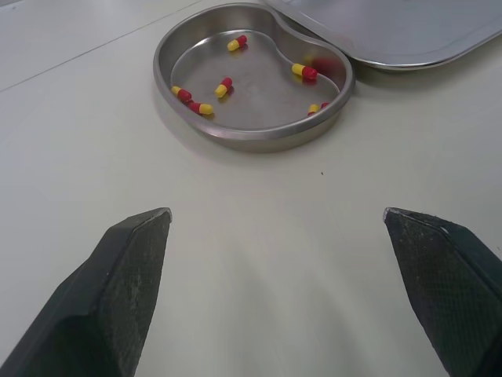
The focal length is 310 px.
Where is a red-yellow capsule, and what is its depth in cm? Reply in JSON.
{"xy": [241, 41], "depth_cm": 27.1}
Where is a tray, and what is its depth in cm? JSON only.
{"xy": [262, 117], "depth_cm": 21.9}
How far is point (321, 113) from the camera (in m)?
0.180
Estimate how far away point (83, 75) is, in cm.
29.5
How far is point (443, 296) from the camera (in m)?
0.073
